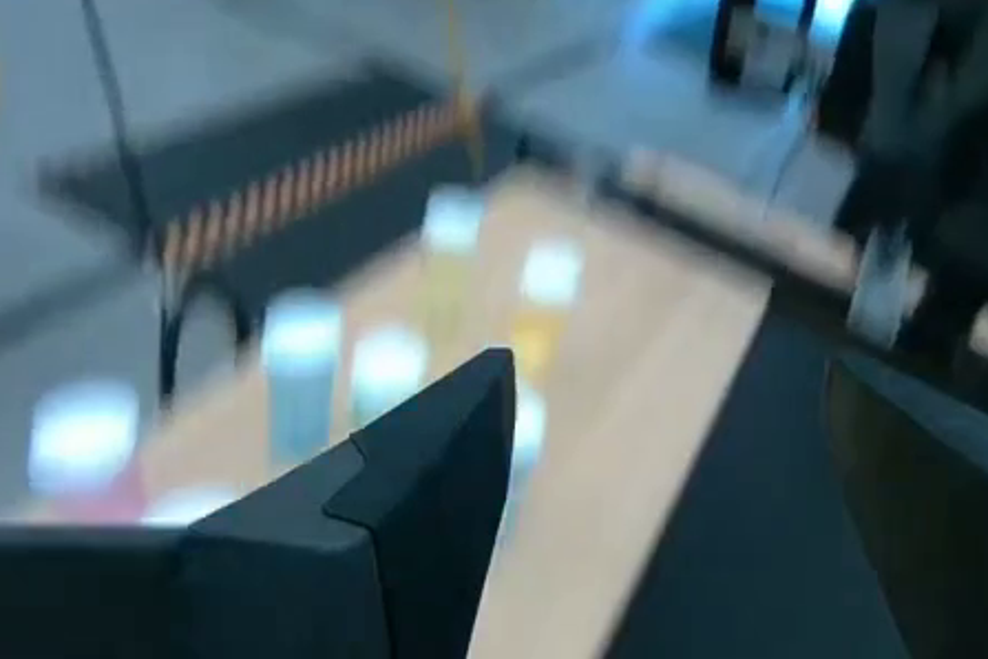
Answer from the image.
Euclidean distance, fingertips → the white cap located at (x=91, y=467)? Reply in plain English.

Distance from the fingertips to the white cap located at (x=91, y=467): 0.183 meters.

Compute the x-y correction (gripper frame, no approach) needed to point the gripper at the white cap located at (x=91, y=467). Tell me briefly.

Shift 0.154 meters left and 0.066 meters down.

